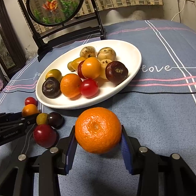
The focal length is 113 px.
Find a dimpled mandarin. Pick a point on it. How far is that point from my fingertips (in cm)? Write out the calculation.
Where the fingertips would meet: pixel (99, 131), depth ≈ 12.9 cm
Dimpled mandarin: pixel (98, 126), depth ≈ 9.6 cm
Ahead = object depth − fingertip depth = 9.6 − 12.9 = -3.3 cm
Right of the fingertips ≈ -0.2 cm
Down from the fingertips ≈ -1.3 cm
Distance = √(ahead² + right² + down²) = √((-3.3)² + (-0.2)² + (-1.3)²) = 3.6 cm
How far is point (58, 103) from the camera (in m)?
0.21
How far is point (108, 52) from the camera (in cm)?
24.1
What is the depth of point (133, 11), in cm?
77.2
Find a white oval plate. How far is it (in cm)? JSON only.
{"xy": [127, 53], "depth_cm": 24.7}
